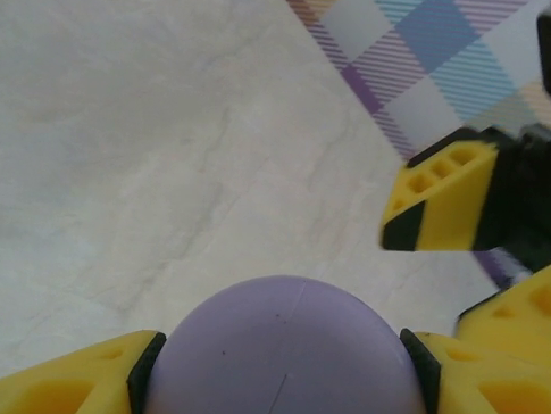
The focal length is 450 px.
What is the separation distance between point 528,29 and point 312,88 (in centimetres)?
28.9

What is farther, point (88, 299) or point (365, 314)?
point (88, 299)

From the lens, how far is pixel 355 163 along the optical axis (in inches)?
22.90

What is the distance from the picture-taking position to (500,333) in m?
0.14

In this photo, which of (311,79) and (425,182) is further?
(311,79)

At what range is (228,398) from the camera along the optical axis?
0.07m

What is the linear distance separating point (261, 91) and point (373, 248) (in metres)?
0.23

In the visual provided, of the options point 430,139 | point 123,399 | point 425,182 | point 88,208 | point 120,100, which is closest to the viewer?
point 123,399

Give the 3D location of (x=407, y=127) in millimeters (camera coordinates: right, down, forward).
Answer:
(213, -128, 714)

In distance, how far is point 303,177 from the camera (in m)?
0.51

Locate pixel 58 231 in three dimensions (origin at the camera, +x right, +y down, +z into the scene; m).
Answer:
(-0.157, 0.017, 0.325)

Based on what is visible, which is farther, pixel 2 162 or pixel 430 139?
pixel 430 139

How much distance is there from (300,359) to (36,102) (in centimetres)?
35.8

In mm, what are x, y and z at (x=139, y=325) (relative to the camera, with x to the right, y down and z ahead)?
(-101, 87, 334)

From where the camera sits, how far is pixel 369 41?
26.78 inches

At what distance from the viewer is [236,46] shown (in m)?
0.53

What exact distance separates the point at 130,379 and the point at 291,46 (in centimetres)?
58.6

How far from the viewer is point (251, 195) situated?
0.45 meters

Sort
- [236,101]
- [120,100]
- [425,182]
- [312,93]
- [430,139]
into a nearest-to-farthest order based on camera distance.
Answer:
[425,182] < [120,100] < [236,101] < [312,93] < [430,139]

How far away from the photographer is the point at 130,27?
0.44 meters

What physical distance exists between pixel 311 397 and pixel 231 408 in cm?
1.2

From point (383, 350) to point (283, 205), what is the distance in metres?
0.40

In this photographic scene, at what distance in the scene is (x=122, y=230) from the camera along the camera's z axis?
1.163 ft
